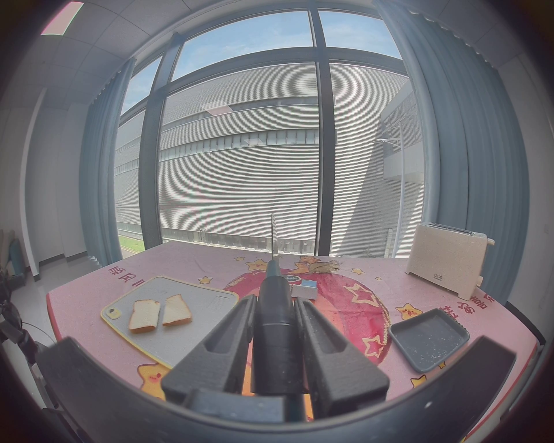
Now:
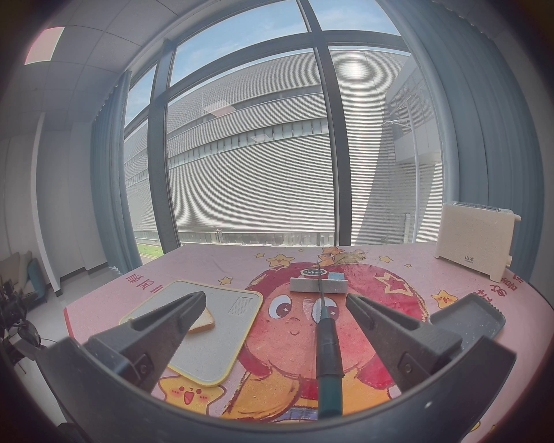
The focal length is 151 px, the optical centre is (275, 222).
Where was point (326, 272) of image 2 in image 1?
[300, 279]
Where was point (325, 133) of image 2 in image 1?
[317, 144]
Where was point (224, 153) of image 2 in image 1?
[216, 152]
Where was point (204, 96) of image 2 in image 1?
[203, 93]
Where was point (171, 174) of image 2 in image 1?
[161, 167]
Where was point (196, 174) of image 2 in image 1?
[186, 171]
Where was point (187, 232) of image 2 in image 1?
[170, 228]
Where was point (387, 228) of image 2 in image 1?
[366, 241]
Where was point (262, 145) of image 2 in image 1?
[255, 149]
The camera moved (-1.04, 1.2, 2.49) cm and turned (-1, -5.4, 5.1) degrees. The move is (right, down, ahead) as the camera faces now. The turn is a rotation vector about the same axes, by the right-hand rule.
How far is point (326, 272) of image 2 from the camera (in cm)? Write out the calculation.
Match in image 1: (300, 279)
Lens distortion: small
Corrected for the turn = (300, 279) rotated by (1, 5.4, -5.1) degrees = (320, 274)
Disparity in x = 320 − 326 = -6 px, too small to triangulate
Depth ≈ 35.5 cm
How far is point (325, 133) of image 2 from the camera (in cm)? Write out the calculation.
Match in image 1: (317, 144)
Lens distortion: too large to triangulate
Depth ≈ 77.5 cm
